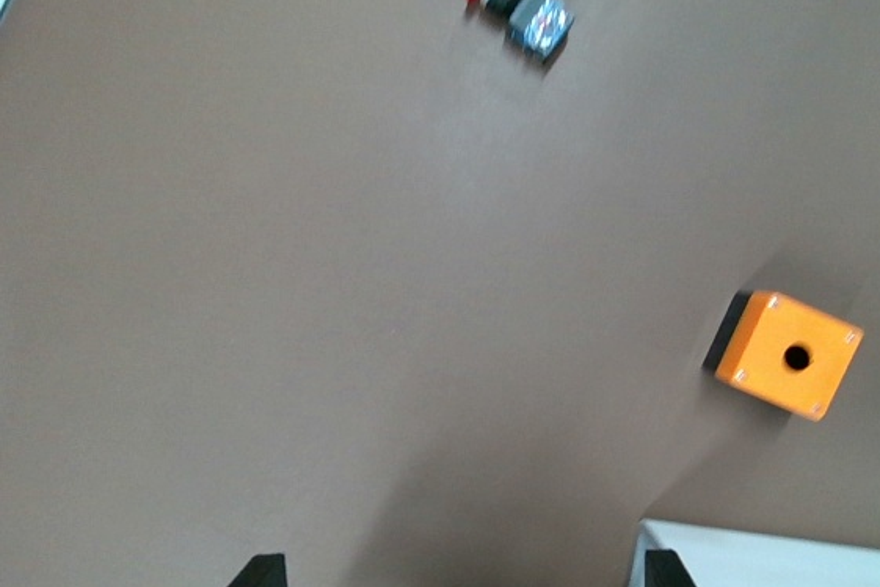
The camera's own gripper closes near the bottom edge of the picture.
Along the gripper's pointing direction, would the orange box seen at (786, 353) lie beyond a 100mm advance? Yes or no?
Yes
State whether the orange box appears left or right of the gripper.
Should be right.
